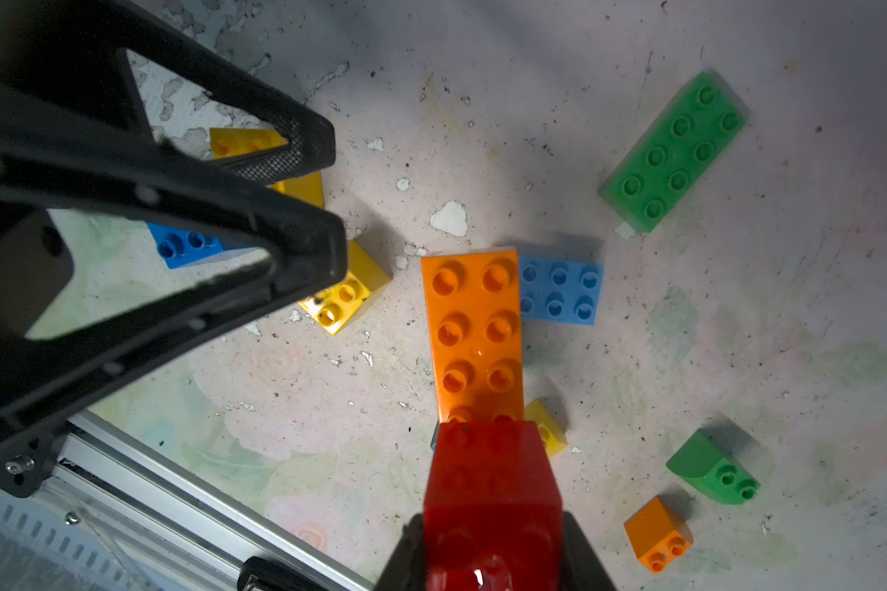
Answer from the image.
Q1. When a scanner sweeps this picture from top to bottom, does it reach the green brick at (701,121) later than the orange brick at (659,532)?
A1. No.

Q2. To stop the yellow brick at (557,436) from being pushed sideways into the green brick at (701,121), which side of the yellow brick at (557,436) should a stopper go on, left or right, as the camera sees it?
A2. Right.

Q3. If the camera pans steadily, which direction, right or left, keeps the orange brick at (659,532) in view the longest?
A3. Right.

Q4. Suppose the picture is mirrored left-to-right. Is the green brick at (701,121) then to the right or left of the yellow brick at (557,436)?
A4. Left.

